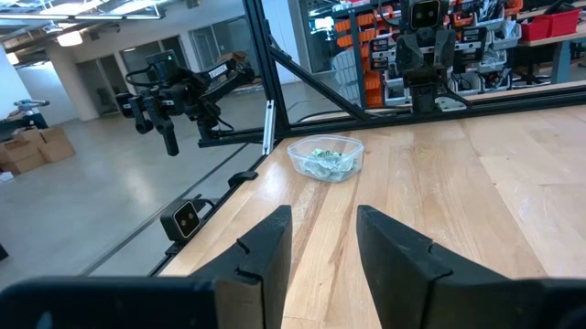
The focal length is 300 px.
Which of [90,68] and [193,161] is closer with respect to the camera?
[193,161]

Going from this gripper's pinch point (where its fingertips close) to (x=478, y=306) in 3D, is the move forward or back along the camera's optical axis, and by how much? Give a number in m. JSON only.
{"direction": "back", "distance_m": 0.063}

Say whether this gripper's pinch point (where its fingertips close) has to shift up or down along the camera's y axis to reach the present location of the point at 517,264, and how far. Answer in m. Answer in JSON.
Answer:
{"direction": "down", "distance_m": 0.074}

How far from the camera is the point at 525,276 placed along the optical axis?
264mm

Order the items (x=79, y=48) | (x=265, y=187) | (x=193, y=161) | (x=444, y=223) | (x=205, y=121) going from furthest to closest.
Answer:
1. (x=79, y=48)
2. (x=193, y=161)
3. (x=205, y=121)
4. (x=265, y=187)
5. (x=444, y=223)

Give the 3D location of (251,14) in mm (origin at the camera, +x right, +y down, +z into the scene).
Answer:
(-103, -363, 701)

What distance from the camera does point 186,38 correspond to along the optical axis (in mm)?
4870

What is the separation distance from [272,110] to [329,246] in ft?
1.567

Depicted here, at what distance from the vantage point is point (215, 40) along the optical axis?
191.48 inches

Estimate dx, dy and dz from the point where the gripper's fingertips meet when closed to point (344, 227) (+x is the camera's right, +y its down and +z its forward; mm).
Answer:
(55, 60, 278)

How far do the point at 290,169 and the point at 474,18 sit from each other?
1967mm

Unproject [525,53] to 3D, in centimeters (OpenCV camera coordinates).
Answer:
(165.9, -81.8, 211.3)

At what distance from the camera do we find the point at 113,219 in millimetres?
2415

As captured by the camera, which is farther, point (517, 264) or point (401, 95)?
point (401, 95)

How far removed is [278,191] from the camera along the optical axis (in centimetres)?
51.9

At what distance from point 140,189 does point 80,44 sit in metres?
3.490

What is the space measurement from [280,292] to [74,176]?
15.139 feet

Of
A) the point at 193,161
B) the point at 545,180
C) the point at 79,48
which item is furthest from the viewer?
the point at 79,48

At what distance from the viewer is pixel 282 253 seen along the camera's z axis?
80mm

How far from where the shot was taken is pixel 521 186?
1.255 feet

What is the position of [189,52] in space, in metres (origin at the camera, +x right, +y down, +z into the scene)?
(-1.766, -1.916, 4.939)

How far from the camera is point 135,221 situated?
7.549ft

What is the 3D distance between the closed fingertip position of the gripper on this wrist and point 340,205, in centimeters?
33.5

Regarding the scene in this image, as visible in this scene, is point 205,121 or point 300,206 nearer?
point 300,206

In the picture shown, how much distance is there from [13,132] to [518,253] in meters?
5.627

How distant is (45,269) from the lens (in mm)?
1948

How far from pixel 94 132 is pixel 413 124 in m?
6.057
